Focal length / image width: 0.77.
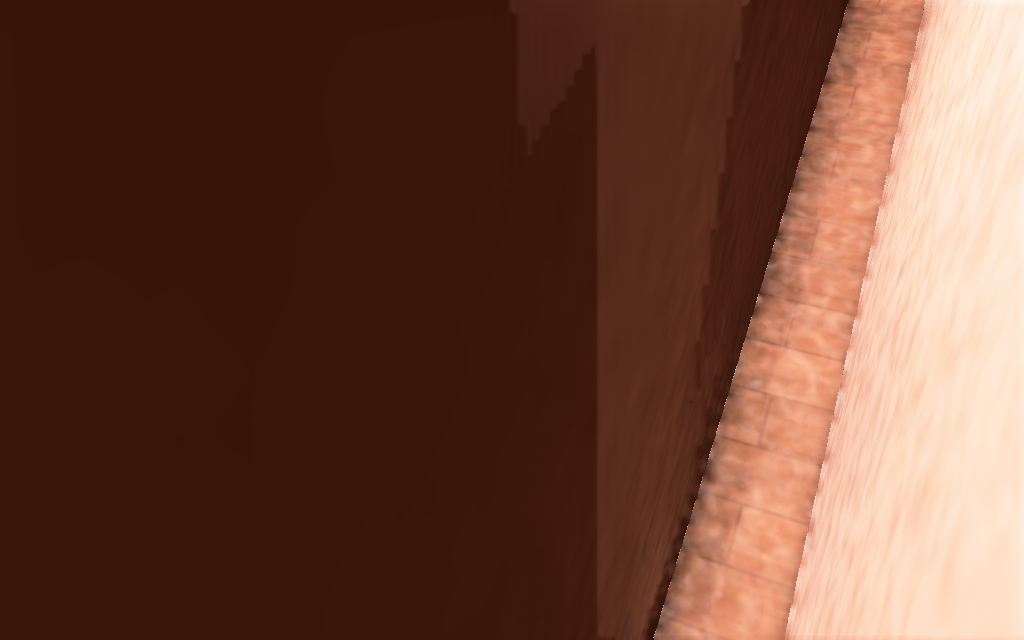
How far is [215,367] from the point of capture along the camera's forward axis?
158 mm

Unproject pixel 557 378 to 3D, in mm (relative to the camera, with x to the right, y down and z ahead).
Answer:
(23, 30, 401)

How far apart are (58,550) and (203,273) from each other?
0.053 m

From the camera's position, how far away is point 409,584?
0.283 metres

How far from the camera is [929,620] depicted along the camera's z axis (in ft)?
1.694

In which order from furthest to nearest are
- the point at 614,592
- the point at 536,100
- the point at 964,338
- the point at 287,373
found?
1. the point at 614,592
2. the point at 964,338
3. the point at 536,100
4. the point at 287,373

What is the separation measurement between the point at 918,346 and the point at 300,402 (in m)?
0.826

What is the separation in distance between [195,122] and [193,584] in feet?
0.317

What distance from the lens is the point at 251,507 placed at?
18.1 centimetres

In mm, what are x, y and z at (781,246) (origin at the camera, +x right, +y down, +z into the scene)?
(702, -191, 2065)

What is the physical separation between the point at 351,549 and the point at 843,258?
6.580 ft

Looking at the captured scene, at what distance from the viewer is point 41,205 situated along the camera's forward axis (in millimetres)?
114

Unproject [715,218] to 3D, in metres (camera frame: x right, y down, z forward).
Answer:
(0.212, -0.106, 0.826)

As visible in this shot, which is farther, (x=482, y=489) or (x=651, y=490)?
(x=651, y=490)

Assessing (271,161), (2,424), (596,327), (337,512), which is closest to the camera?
(2,424)

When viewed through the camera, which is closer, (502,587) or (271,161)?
(271,161)

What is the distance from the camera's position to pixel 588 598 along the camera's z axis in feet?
2.205

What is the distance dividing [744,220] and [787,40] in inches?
9.69

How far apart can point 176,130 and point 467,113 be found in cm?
11.2

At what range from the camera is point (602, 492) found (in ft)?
1.989

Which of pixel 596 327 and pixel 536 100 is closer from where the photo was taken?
pixel 536 100

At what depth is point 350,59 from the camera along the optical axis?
0.174 m

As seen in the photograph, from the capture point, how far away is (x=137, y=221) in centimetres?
13.1
